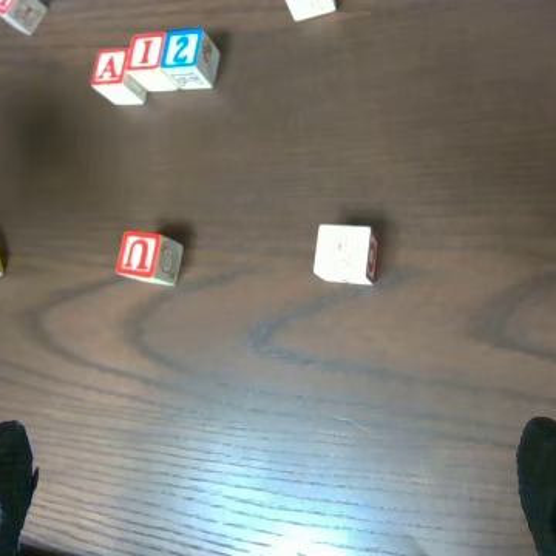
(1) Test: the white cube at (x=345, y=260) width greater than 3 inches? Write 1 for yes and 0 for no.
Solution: 0
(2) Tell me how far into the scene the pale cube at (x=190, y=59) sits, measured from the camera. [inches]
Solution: Roughly 13.6 inches.
